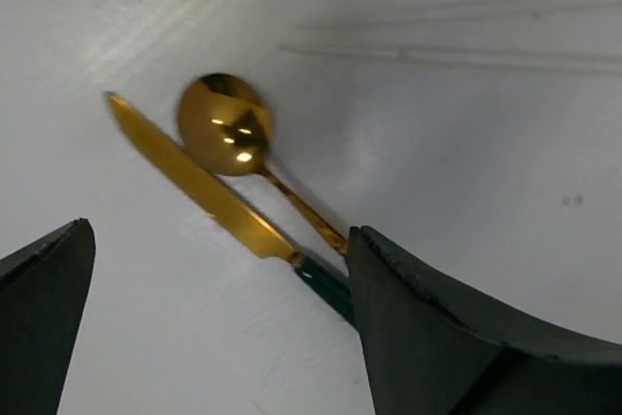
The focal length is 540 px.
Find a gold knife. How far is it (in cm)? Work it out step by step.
Pixel: (231, 212)
Endpoints: (218, 223), (240, 196)
Size in the image = √((240 − 218)² + (223 − 196)²) = 35 px
True size ≈ 1.7 cm
Distance from the camera = focal length × true size / size in the image = 540 × 1.7 / 35 = 26.2 cm
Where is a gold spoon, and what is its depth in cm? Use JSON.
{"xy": [224, 120], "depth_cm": 23.7}
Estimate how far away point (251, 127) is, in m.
0.24
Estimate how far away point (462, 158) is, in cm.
23.8
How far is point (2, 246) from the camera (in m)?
0.27
